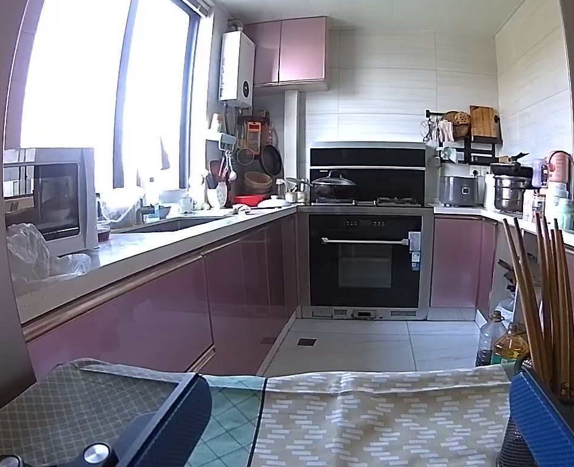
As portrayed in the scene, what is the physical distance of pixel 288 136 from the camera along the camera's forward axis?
289.8 cm

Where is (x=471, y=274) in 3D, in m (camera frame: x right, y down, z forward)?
(1.230, 0.260, 2.252)

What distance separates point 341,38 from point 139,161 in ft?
6.849

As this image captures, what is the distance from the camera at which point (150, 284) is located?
845 mm

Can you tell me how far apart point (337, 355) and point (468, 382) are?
5.650 feet

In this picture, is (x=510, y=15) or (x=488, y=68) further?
(x=488, y=68)

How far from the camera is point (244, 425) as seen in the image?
1.032ft

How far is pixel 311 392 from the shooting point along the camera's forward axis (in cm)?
35.4

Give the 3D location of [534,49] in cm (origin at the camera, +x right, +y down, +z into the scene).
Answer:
(146.6, -122.1, 172.5)

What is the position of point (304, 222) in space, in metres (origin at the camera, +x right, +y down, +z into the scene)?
(0.112, -0.074, 2.450)

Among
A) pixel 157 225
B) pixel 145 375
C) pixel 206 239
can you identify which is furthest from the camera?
pixel 157 225

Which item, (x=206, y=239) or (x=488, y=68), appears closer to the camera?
(x=206, y=239)

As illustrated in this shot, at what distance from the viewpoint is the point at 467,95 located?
2.581 m

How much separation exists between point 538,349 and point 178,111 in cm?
242.2

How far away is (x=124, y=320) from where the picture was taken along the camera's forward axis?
0.732 metres

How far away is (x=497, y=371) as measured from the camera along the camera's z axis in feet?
1.133

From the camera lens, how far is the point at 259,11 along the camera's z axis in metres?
2.435

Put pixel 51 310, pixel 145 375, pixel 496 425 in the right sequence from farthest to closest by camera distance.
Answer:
pixel 51 310 > pixel 145 375 > pixel 496 425

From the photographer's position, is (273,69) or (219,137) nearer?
(219,137)

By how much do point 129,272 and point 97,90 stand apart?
1160mm

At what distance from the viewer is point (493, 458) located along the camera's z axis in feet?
0.754

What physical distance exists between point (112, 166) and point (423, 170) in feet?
6.967

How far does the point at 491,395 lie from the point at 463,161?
105.18 inches
